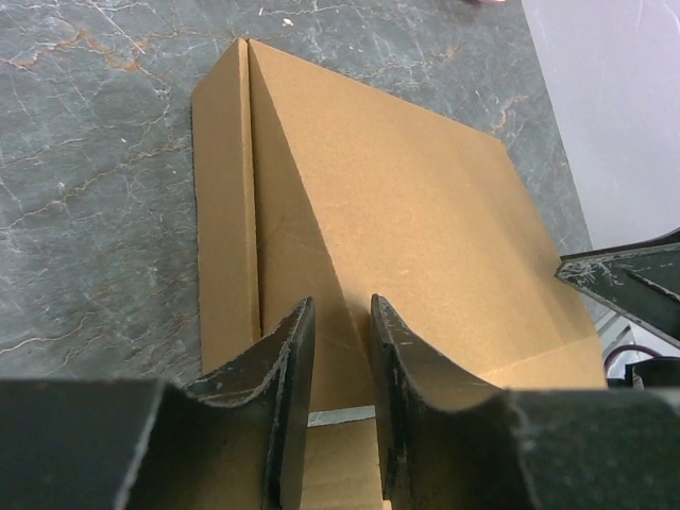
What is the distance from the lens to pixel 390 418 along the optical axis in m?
0.087

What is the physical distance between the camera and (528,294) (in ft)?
0.822

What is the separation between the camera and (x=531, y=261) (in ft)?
0.920

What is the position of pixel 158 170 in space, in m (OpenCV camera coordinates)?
(-0.103, -0.047, 0.228)

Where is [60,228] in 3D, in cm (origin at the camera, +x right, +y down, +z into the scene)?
(-13.3, -1.3, 19.2)

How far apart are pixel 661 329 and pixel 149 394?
28.5cm

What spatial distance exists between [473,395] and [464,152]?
257 mm

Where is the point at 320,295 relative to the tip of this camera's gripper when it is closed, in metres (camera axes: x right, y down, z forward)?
(-0.008, -0.003, 0.012)

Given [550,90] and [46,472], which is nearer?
[46,472]

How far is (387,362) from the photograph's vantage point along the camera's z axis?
3.82 inches

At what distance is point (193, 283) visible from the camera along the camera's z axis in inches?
8.96

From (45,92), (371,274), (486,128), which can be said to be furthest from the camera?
(486,128)

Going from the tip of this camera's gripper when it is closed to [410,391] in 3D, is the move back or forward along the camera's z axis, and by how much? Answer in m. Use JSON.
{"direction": "back", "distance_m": 0.076}

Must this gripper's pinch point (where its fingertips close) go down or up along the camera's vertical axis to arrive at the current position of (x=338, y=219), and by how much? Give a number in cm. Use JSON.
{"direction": "up", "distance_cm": 3.4}

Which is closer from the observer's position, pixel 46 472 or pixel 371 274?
pixel 46 472

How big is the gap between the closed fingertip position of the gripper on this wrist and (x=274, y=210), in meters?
0.061

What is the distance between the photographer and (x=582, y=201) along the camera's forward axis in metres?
0.658

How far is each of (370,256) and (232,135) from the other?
3.70 inches

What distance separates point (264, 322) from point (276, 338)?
0.079 meters

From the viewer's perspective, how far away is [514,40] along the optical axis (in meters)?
0.601

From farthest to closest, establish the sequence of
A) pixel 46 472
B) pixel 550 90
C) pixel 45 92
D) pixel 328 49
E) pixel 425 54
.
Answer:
pixel 550 90, pixel 425 54, pixel 328 49, pixel 45 92, pixel 46 472

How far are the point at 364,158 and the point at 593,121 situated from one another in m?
0.588

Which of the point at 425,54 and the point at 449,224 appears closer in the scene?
the point at 449,224

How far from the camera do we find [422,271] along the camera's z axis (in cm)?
19.2

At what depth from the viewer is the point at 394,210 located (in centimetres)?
20.2

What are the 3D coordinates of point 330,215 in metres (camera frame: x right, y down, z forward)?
(-0.006, -0.017, 0.172)

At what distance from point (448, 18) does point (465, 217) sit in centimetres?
34.9
